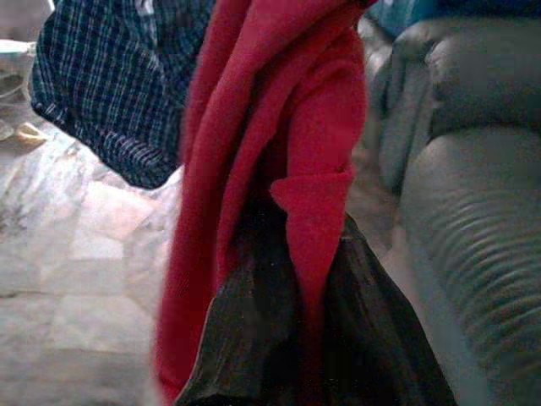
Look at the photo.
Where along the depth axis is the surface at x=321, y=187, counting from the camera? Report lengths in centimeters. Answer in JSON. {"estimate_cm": 6.3}
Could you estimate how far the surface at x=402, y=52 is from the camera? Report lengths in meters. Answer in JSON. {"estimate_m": 0.803}
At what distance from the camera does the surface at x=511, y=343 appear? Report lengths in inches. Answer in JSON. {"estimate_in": 14.8}
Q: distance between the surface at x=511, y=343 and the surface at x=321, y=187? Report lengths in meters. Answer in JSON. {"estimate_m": 0.438}
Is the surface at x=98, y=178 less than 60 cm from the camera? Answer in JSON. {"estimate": false}
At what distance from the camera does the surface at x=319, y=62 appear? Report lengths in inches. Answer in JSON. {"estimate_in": 2.6}
